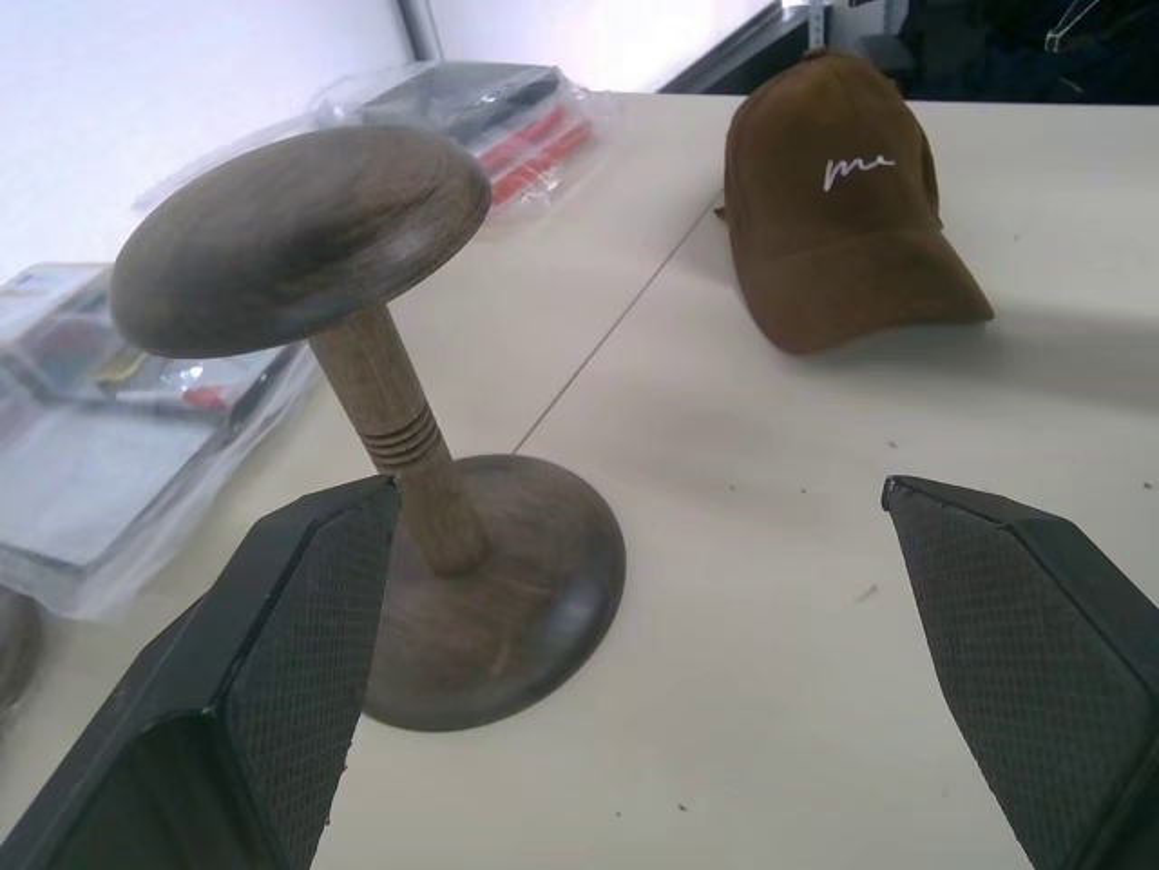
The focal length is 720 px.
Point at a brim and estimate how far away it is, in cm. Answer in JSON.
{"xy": [815, 299], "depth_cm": 41.1}
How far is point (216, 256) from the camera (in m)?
0.179
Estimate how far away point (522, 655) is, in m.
0.301
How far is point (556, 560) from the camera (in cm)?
32.9
